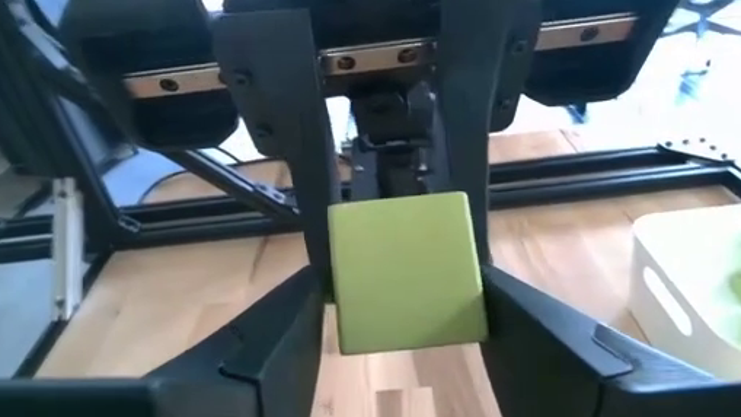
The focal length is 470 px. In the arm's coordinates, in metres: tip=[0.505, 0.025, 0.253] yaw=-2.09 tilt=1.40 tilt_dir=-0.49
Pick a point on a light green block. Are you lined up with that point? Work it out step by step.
Light green block: pixel (403, 252)
Going straight down, the gripper lands at: (405, 282)
Offset right in the image ≈ 0.000 m
Offset up in the image ≈ -0.004 m
Image right, in the arm's axes = (cos(yaw), sin(yaw)) = (cos(-2.09), sin(-2.09)) = (-0.496, -0.868)
Image up, in the arm's axes = (-sin(yaw), cos(yaw)) = (0.868, -0.496)
Move = offset right × image right + offset up × image up = 0.000 × (-0.496, -0.868) + (-0.004) × (0.868, -0.496) = (-0.003, 0.002) m
Target = tip + move = (0.505, 0.025) + (-0.003, 0.002) = (0.502, 0.027) m
Length of the move = √((-0.003)² + 0.002²) = 0.004 m
Lined up (within 0.02 m)? 0.004 < 0.02, so yes
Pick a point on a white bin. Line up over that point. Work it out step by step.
White bin: pixel (692, 250)
Going straight down, the gripper lands at: (405, 282)
Offset right in the image ≈ 0.240 m
Offset up in the image ≈ 0.229 m
Image right, in the arm's axes = (cos(yaw), sin(yaw)) = (cos(-2.09), sin(-2.09)) = (-0.496, -0.868)
Image up, in the arm's axes = (-sin(yaw), cos(yaw)) = (0.868, -0.496)
Move = offset right × image right + offset up × image up = 0.240 × (-0.496, -0.868) + 0.229 × (0.868, -0.496) = (0.080, -0.322) m
Target = tip + move = (0.505, 0.025) + (0.080, -0.322) = (0.585, -0.297) m
Length of the move = √(0.080² + (-0.322)²) = 0.332 m
Lined up to begin with (within 0.02 m)? 0.332 ≥ 0.02, so no
